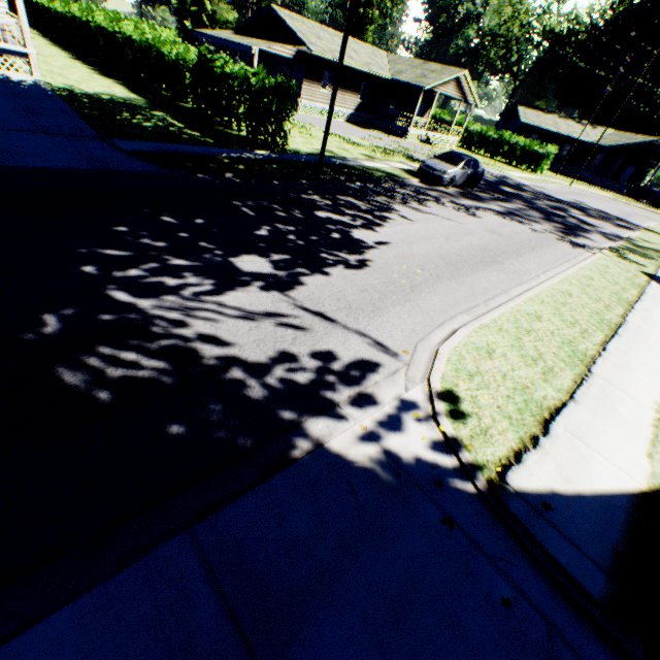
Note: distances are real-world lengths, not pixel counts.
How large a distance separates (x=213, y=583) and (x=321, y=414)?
2001mm

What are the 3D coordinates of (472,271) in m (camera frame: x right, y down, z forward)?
(4.05, -1.65, 9.37)

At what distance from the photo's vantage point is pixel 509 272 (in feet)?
32.9

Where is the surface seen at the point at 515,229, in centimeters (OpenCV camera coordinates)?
(814, -442, 1451)

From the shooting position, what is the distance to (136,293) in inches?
204

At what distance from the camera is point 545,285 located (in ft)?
31.4

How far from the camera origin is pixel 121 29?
72.0ft

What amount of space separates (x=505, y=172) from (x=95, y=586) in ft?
124

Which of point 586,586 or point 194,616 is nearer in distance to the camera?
point 194,616

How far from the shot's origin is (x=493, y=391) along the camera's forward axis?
522 cm

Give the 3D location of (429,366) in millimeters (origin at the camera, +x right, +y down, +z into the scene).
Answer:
(1648, 606, 5465)

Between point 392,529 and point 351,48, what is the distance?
4038cm

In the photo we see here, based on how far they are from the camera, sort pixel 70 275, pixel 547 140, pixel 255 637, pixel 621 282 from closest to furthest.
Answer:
pixel 255 637 < pixel 70 275 < pixel 621 282 < pixel 547 140

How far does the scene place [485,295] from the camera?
8.31m

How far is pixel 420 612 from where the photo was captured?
277 cm

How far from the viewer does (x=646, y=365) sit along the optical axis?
714 cm

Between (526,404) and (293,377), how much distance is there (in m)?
3.66

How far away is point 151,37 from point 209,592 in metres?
27.3

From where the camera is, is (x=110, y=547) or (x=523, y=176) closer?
(x=110, y=547)

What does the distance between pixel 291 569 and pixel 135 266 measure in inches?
208

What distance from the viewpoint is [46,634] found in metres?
2.21

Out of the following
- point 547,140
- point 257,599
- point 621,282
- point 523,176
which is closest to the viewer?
point 257,599

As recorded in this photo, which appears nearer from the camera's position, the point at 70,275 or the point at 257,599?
the point at 257,599
